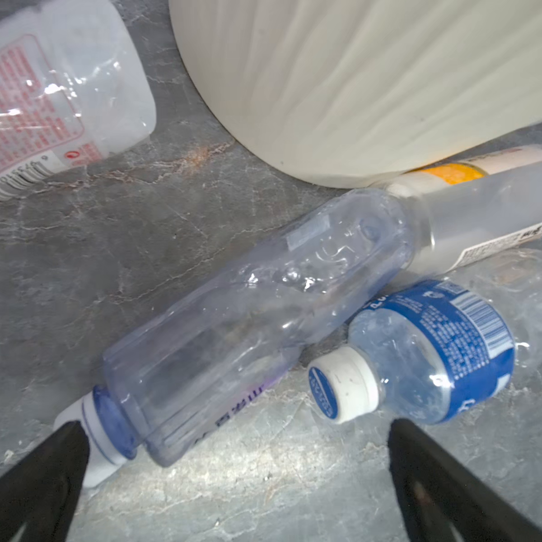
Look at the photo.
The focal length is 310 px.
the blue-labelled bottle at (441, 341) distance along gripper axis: 0.048 meters
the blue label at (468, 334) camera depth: 0.143 meters
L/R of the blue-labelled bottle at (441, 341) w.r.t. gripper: right
